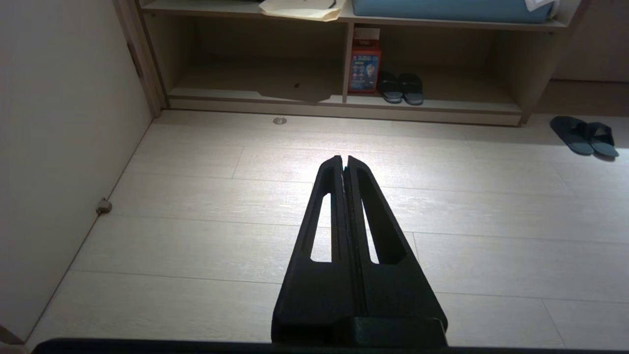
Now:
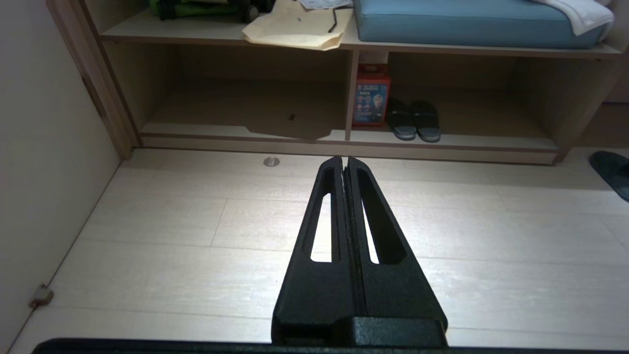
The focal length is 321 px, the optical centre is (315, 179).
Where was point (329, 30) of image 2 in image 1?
[330, 6]
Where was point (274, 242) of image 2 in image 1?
[283, 175]
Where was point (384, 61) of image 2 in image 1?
[376, 37]
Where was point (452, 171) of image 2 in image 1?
[433, 129]
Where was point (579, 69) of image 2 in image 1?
[537, 43]
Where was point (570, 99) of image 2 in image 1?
[531, 68]
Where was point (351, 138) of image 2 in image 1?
[347, 101]
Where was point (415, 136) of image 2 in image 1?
[402, 100]
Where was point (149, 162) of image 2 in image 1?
[176, 119]
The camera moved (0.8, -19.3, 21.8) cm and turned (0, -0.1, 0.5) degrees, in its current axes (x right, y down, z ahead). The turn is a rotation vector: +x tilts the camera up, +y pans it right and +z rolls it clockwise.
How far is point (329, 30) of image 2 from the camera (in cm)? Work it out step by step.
Match in image 1: (330, 6)
Lens distortion: small
Corrected for the turn = (330, 6) rotated by (0, 0.1, -0.5) degrees = (329, 6)
Shift in y = 6 - 30 = -24 px
Pixels from centre = 6 - 179 = -173 px
Depth = (focal length * move down - pixels from centre * move ahead) / shift = (321 * (-19.3) - (-173) * 21.8) / (-24) = (-6195.3 - (-3771.4)) / (-24) = -2423.9 / (-24) = 101.0 cm
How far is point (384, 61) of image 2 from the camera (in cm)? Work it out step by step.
Match in image 1: (376, 37)
Lens distortion: small
Corrected for the turn = (376, 37) rotated by (0, 0.1, -0.5) degrees = (375, 36)
Shift in y = 36 - 61 = -25 px
Pixels from centre = 36 - 179 = -143 px
Depth = (focal length * move down - pixels from centre * move ahead) / shift = (321 * (-19.3) - (-143) * 21.8) / (-25) = (-6195.3 - (-3117.4)) / (-25) = -3077.9 / (-25) = 123.1 cm
